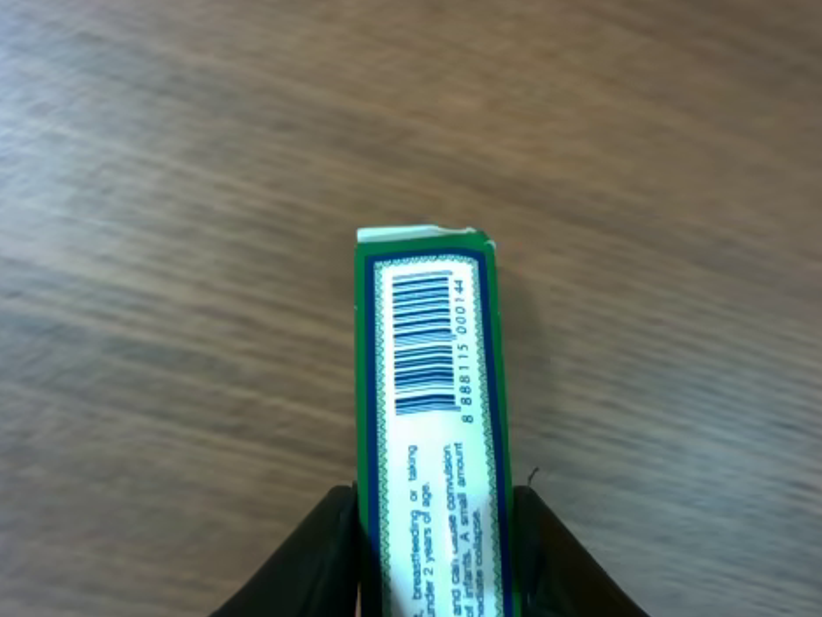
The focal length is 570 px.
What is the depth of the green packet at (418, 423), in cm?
8.5
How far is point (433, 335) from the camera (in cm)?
8.8
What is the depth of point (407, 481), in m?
0.083
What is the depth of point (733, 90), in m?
0.142
